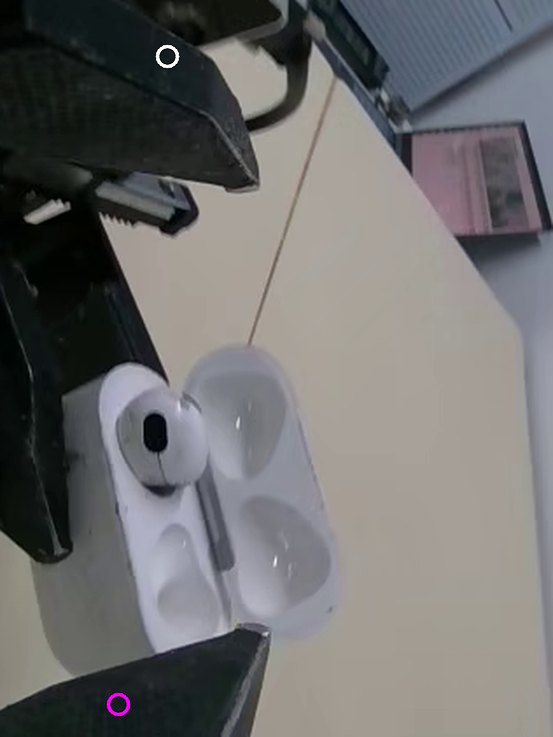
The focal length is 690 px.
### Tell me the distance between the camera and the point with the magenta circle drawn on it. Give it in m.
0.082 m

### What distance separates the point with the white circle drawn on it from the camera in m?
0.069 m

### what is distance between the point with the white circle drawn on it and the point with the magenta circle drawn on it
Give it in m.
0.073 m

